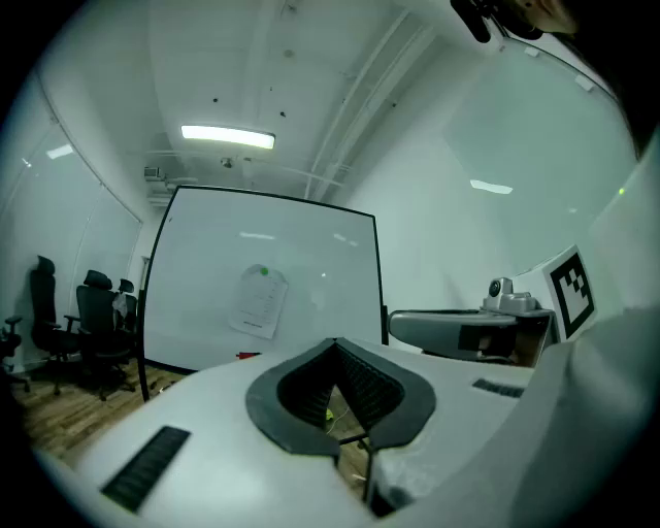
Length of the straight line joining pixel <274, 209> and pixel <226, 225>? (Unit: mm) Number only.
257
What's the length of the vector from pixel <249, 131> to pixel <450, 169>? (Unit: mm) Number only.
2019
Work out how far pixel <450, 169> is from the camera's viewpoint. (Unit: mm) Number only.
938
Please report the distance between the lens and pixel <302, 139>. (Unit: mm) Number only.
2100
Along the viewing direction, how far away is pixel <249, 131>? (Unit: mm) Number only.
1304
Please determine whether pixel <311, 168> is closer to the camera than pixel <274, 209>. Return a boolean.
False
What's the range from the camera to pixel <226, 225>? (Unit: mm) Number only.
664
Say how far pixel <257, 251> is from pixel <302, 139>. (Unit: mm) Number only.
2395
